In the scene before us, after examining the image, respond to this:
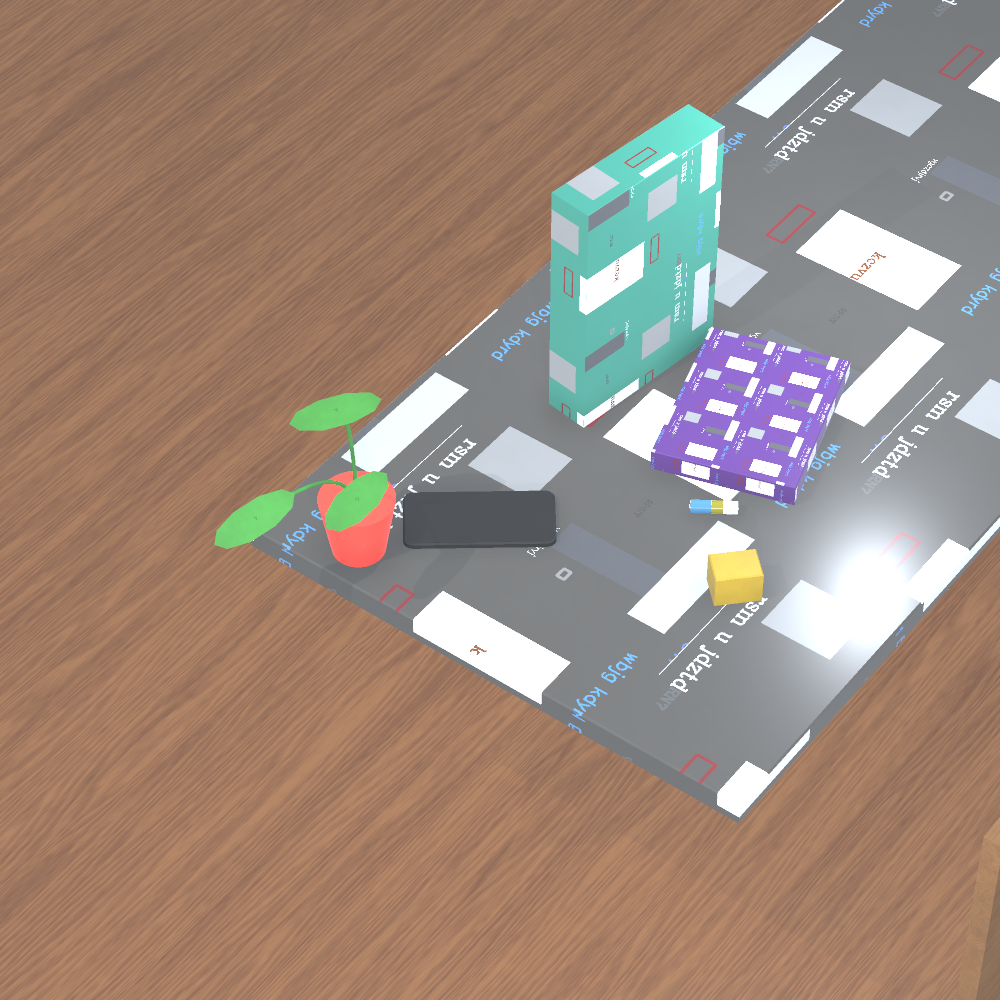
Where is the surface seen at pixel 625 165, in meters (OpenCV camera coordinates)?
(0.128, -0.342, 3.279)

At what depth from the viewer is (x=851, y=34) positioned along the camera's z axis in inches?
154.24

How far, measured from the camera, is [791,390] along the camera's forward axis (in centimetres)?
344.1

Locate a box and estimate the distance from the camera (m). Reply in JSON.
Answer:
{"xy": [751, 415], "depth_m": 3.414}

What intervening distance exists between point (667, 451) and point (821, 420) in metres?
0.172

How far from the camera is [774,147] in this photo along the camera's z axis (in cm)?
376.7

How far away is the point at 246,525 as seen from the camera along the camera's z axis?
10.290 feet

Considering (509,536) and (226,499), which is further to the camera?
(226,499)

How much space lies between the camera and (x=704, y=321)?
3.506m

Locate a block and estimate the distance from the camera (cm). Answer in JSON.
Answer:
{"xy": [735, 577], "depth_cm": 323.2}

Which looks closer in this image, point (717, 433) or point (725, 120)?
point (717, 433)

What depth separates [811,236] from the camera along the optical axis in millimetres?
3656

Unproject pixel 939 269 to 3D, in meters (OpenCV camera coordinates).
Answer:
(0.496, -0.260, 3.616)

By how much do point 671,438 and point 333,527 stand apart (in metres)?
0.453

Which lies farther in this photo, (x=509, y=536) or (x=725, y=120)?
(x=725, y=120)

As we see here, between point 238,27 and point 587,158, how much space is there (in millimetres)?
645

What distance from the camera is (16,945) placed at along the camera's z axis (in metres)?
3.886

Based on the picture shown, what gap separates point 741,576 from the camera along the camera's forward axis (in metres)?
3.233

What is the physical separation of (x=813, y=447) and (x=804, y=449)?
0.010 m
